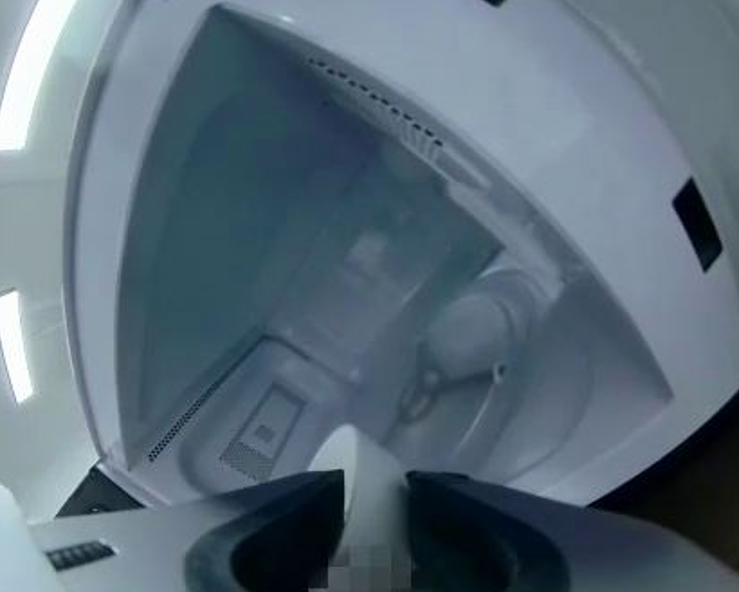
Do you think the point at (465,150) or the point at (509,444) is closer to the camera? the point at (465,150)
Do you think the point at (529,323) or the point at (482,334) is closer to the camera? the point at (529,323)
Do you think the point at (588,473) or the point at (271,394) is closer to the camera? the point at (588,473)
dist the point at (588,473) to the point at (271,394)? 13.4 inches
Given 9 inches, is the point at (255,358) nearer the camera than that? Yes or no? no
